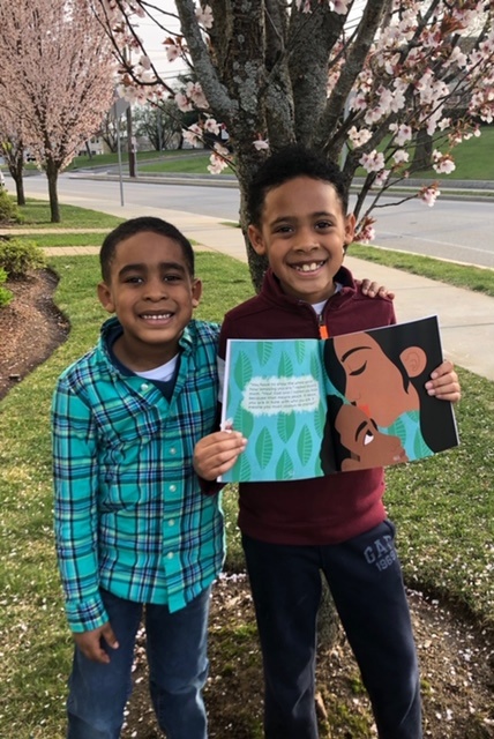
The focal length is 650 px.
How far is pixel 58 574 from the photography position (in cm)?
296

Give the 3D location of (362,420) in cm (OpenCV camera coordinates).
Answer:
(29, 13, 164)

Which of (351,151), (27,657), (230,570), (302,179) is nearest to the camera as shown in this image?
(302,179)

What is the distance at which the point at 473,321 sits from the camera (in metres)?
6.77

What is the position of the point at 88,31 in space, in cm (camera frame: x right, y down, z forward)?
(-405, -863, 1653)

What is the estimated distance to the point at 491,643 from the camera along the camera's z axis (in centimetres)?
249

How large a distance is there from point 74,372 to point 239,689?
55.3 inches

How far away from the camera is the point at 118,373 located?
162 cm

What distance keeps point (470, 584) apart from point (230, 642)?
3.48 feet

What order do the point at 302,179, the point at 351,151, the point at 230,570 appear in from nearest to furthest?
the point at 302,179, the point at 351,151, the point at 230,570

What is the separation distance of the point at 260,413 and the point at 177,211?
63.5 feet

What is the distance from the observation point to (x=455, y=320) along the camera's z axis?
22.4 ft

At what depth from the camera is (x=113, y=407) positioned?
160 cm

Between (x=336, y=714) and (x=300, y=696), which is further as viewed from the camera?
(x=336, y=714)

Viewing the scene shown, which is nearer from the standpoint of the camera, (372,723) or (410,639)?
(410,639)

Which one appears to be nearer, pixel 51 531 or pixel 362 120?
pixel 362 120

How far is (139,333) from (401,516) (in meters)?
2.20

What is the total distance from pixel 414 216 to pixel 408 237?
3.85 metres

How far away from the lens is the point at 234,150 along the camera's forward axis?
193cm

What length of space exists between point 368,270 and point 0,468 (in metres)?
6.98

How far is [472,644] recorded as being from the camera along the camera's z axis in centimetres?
250

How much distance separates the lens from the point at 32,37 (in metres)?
15.9

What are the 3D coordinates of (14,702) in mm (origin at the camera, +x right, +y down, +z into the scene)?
(-829, 1187, 2307)
